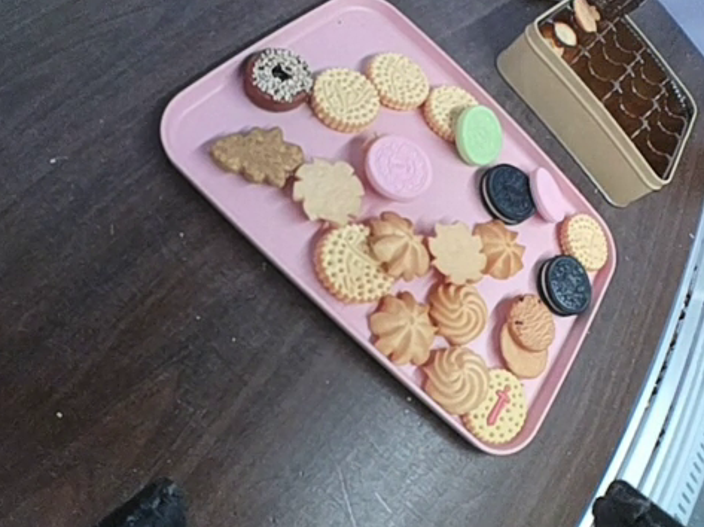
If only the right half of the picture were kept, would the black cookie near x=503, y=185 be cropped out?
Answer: no
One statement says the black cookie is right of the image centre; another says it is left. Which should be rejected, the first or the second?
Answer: the second
